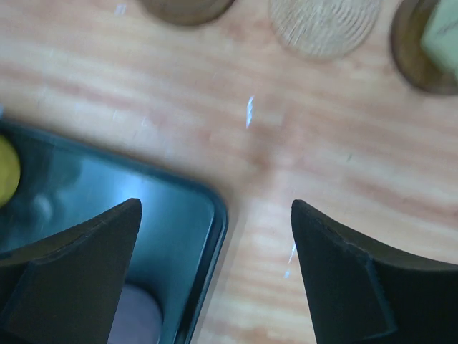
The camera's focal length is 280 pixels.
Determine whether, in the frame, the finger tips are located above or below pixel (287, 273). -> above
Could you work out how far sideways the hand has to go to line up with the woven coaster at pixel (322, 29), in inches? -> right 3.7
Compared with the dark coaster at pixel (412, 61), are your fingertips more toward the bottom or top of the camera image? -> bottom
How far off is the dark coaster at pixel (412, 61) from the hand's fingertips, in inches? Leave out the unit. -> 9.1
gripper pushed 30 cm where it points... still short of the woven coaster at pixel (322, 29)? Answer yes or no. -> no
